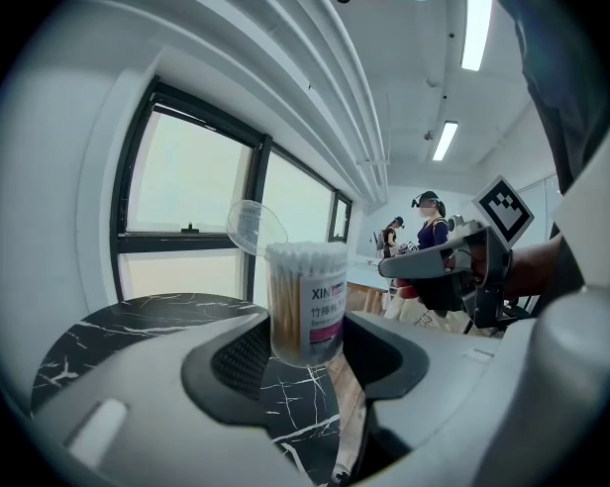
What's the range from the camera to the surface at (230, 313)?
That's 50.6 cm.
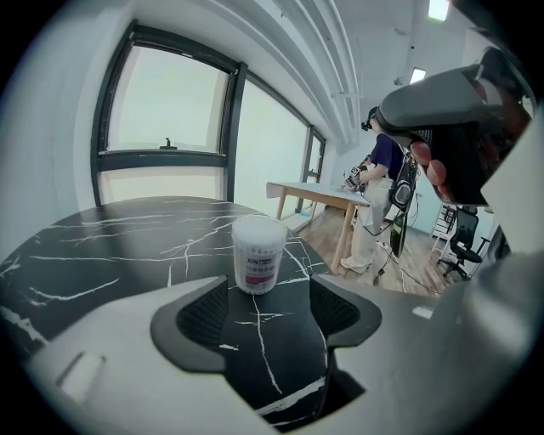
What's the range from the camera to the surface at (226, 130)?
That's 88.0 cm.
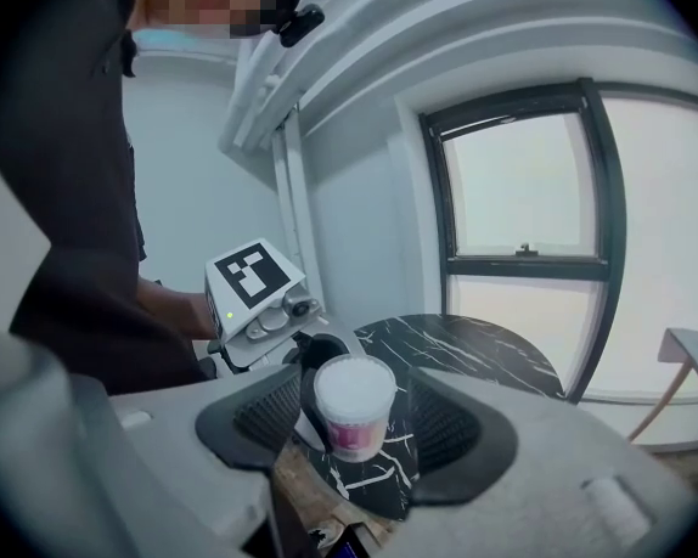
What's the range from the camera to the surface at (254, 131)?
That's 97.9 cm.
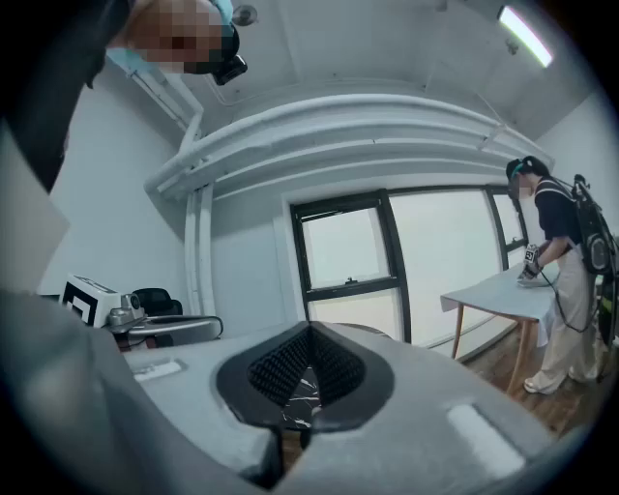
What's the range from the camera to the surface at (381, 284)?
That's 124.5 cm.
